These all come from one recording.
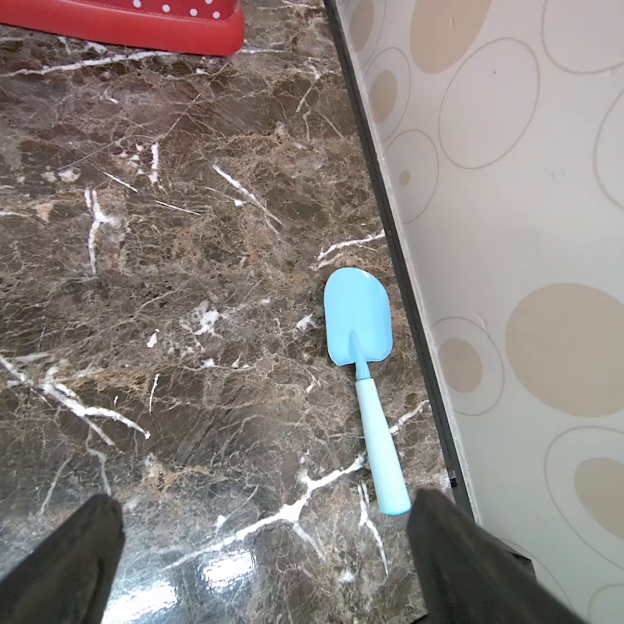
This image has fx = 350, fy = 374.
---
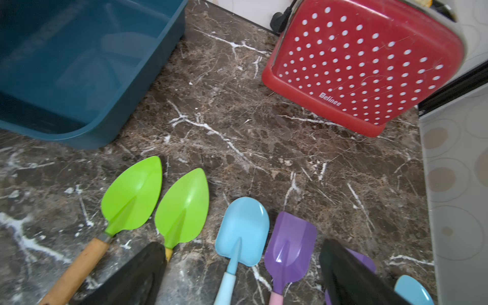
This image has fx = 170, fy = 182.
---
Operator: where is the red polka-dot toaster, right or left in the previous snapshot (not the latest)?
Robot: Left
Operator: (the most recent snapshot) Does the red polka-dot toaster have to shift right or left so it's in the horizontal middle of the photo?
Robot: Left
